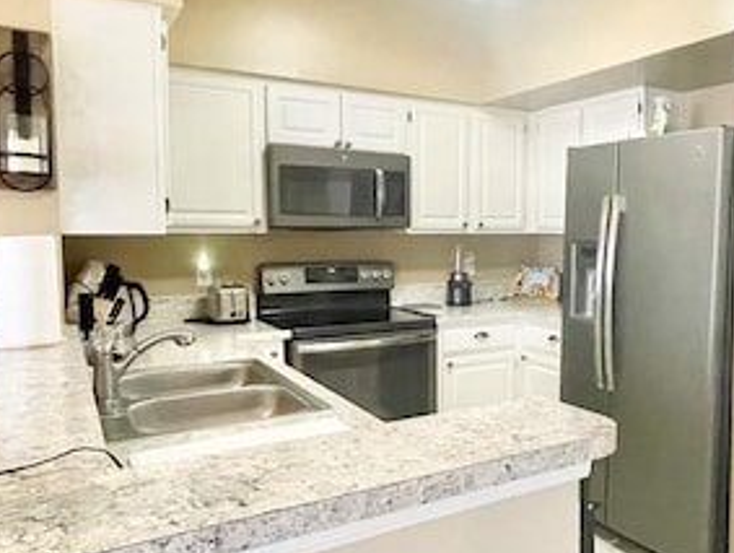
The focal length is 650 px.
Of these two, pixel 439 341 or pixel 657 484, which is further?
pixel 439 341

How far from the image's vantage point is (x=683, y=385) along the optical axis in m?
2.35

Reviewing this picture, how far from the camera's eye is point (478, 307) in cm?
410

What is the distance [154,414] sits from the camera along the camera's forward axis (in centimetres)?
233

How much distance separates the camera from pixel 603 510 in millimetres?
2791

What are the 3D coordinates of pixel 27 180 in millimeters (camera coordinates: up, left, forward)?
(304, 1012, 2379)

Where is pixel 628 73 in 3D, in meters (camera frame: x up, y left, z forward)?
(0.98, -1.27, 2.94)

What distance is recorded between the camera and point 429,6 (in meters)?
3.75

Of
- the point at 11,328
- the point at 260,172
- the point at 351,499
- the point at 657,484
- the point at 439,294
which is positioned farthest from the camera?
the point at 439,294

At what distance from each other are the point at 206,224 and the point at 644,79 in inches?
88.1

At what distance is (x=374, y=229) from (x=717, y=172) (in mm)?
1900

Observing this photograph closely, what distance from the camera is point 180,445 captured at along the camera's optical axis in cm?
159

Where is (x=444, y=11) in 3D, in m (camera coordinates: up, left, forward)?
(1.54, -0.49, 3.78)

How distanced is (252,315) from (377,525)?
2.90 m

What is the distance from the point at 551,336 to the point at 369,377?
3.14 feet

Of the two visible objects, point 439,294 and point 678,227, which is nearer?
point 678,227

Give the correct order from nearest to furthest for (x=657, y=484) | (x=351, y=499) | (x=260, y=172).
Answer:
1. (x=351, y=499)
2. (x=657, y=484)
3. (x=260, y=172)

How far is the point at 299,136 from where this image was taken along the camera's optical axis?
140 inches

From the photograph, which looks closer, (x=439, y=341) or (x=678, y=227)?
(x=678, y=227)

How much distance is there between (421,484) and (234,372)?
6.19ft

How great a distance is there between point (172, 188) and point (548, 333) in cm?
195

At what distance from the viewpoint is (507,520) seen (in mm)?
917

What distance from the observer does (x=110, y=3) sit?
2.39 metres
